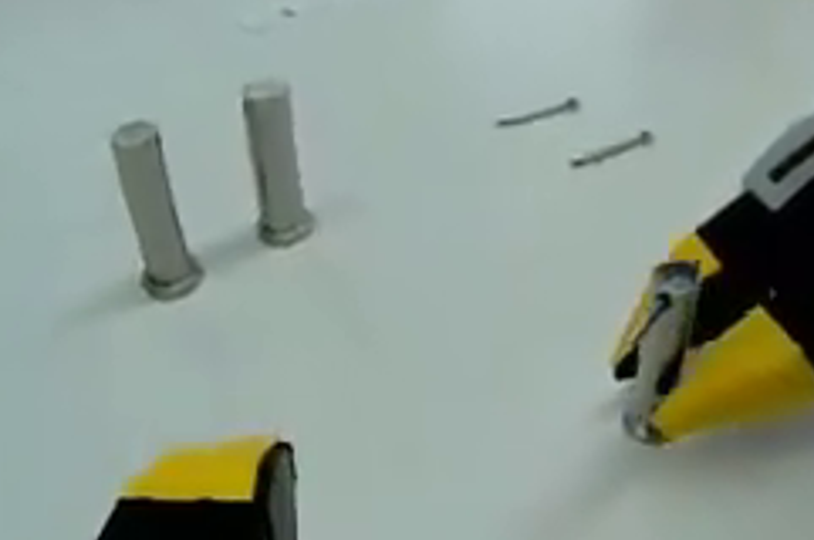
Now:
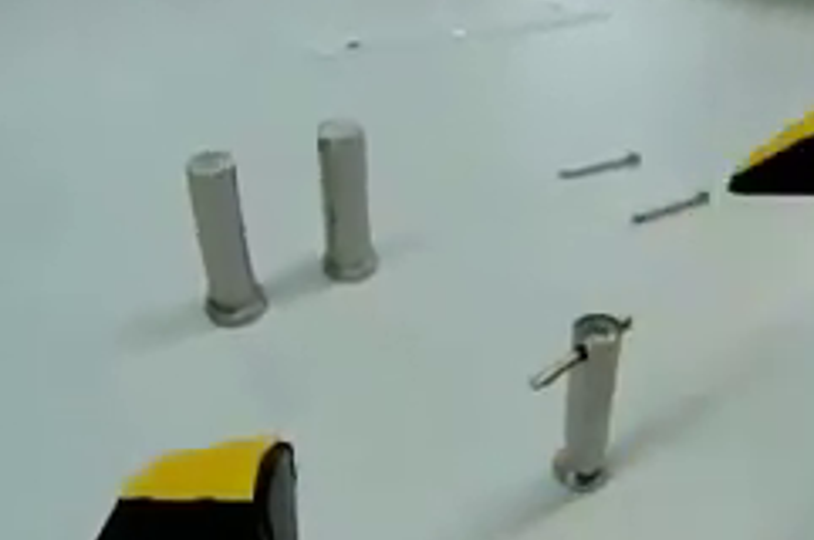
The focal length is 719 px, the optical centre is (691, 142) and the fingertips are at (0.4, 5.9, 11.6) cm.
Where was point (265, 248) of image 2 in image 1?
[196, 218]
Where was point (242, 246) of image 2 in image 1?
[173, 217]
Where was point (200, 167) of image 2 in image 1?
[125, 138]
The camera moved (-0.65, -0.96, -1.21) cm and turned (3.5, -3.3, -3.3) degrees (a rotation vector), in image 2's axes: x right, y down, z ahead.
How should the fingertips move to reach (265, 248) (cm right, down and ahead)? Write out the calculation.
Match in image 1: (196, 218)
Lens distortion: too large to triangulate
Depth ≈ 27.2 cm
Right of the camera ≈ -18.6 cm
Down from the camera ≈ 4.6 cm
Offset = (right, down, depth) − fingertips = (-18.6, 4.6, 27.2) − (0.4, 5.9, 11.6) = (-19.0, -1.3, 15.6) cm
Between the fingers? no
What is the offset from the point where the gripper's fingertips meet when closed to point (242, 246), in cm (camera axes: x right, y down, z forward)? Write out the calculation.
Match in image 1: (173, 217)
Lens distortion: too large to triangulate
Depth ≈ 22.6 cm
Right of the camera ≈ -16.6 cm
Down from the camera ≈ 3.8 cm
Offset = (right, down, depth) − fingertips = (-16.6, 3.8, 22.6) − (0.4, 5.9, 11.6) = (-17.0, -2.1, 11.0) cm
Between the fingers? no
